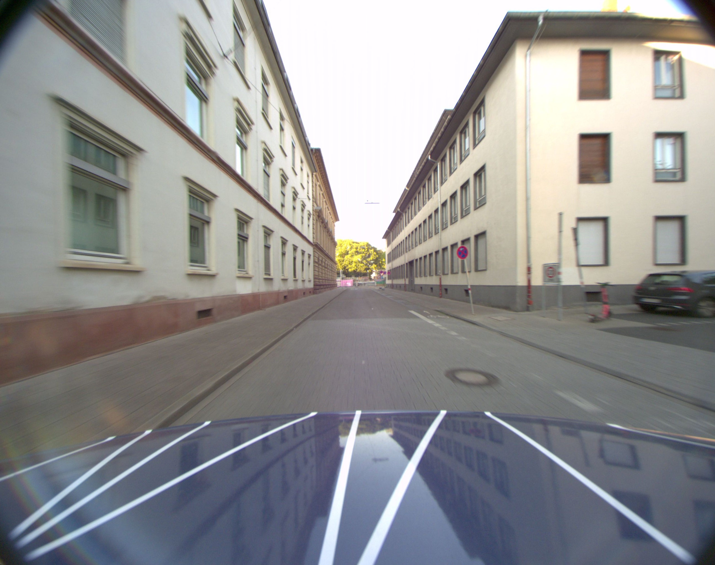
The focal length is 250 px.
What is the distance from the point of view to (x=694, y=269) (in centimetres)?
1050

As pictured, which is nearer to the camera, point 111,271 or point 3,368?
point 3,368

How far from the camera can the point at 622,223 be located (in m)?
10.4

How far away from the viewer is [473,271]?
1444 cm

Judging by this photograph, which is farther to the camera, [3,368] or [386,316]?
[386,316]

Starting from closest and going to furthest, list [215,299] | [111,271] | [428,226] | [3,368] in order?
[3,368] → [111,271] → [215,299] → [428,226]

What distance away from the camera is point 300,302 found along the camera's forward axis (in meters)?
18.6

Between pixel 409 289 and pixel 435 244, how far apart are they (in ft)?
38.5

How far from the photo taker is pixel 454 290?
17336 millimetres

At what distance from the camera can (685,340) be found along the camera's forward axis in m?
5.96

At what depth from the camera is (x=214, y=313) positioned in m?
8.53

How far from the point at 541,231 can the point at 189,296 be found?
13.1 m

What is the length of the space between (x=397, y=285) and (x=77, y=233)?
1567 inches

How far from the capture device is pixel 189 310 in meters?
7.13

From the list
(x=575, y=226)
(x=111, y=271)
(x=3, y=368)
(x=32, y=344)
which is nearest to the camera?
(x=3, y=368)

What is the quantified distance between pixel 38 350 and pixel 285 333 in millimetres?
5008

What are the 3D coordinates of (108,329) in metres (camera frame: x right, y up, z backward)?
(-4.81, -0.84, -4.82)

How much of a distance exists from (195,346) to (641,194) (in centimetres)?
1713

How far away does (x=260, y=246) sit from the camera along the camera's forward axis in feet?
41.4

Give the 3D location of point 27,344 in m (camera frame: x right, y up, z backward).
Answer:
(-4.79, -0.85, -3.63)

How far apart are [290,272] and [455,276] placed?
1160 cm

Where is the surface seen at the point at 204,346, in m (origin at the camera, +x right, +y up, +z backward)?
(-3.73, -1.49, -6.08)
